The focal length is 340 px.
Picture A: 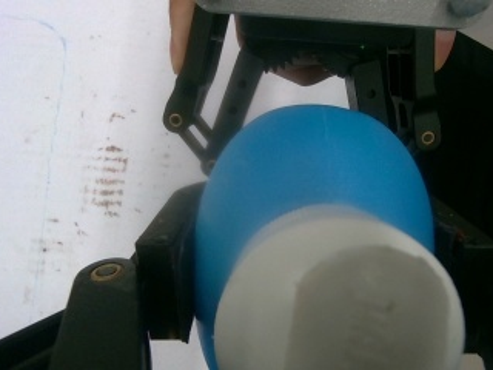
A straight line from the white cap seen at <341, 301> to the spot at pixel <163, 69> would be 340 millimetres long.
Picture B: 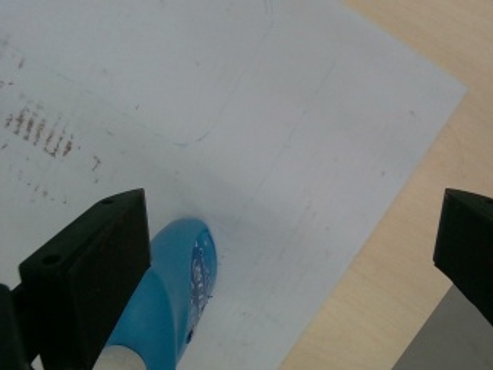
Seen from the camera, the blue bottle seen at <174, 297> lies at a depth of 216 millimetres.
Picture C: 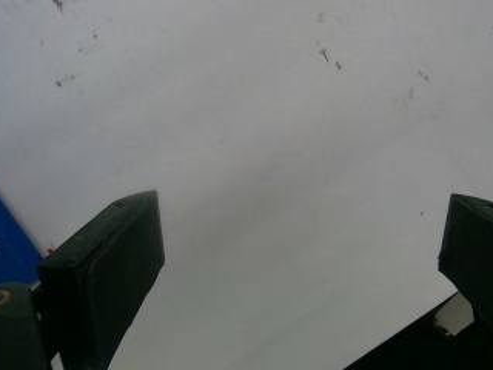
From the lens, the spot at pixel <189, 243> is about 188 millimetres away.
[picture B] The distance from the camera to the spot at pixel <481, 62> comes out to 328 millimetres.
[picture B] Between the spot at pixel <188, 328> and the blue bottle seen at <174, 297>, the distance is 37 millimetres.
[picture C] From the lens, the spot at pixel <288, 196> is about 189 millimetres away.
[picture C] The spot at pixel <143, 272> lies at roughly 89 millimetres from the camera.
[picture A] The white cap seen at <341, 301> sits 55 millimetres from the camera.
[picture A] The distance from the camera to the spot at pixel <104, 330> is 58 millimetres.
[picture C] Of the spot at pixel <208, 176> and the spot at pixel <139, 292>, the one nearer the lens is the spot at pixel <139, 292>.
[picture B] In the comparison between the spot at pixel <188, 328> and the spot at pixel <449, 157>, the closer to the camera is the spot at pixel <188, 328>.
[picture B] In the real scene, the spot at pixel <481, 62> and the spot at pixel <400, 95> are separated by 94 millimetres, point to point.
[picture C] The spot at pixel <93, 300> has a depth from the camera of 65 millimetres.
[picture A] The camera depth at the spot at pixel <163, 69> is 350 millimetres.
